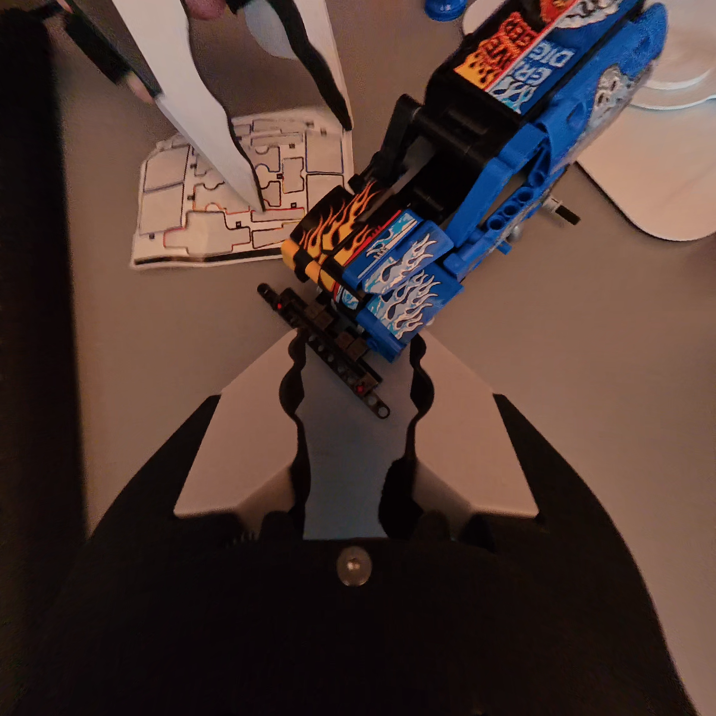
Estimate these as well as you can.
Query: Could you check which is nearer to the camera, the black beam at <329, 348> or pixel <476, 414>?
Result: pixel <476, 414>
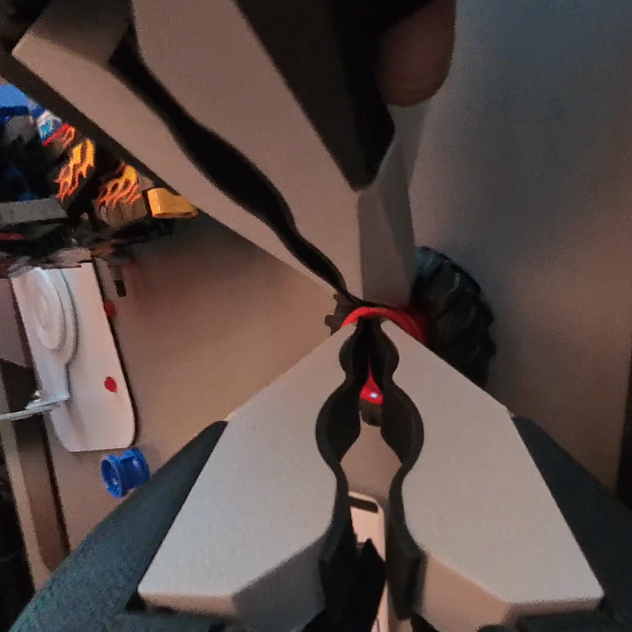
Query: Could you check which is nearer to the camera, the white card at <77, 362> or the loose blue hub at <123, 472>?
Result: loose blue hub
